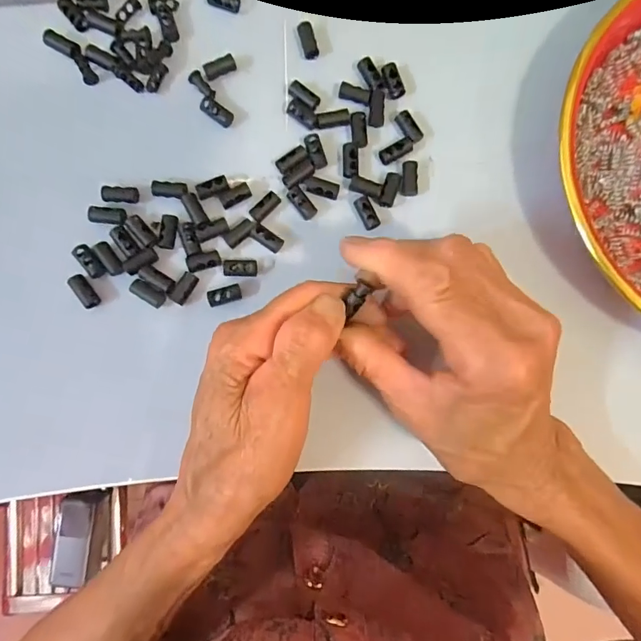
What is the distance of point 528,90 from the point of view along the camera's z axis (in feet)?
0.843

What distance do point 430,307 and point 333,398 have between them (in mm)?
101

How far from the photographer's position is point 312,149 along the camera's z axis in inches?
9.77

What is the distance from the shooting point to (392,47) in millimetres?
259

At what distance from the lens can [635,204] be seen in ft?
0.807

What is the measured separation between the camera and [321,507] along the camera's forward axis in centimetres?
36.7

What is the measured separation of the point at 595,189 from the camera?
24.6cm

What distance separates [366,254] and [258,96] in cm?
13.9

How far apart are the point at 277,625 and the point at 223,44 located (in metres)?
0.316

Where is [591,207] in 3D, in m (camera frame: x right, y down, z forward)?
(0.150, -0.063, 0.245)

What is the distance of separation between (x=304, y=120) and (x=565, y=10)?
16.9 cm

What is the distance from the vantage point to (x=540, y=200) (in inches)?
9.90

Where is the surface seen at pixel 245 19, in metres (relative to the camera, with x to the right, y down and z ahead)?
(-0.044, -0.176, 0.258)

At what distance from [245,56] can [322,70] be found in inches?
1.78

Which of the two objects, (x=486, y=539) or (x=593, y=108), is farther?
(x=486, y=539)

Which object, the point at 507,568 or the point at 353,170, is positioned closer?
the point at 353,170

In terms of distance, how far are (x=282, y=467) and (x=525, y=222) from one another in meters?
0.191

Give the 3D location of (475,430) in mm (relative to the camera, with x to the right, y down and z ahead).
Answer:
(64, 46, 183)

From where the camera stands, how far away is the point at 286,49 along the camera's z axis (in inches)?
10.18

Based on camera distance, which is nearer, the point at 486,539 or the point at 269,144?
the point at 269,144

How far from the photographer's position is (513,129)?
0.841 feet
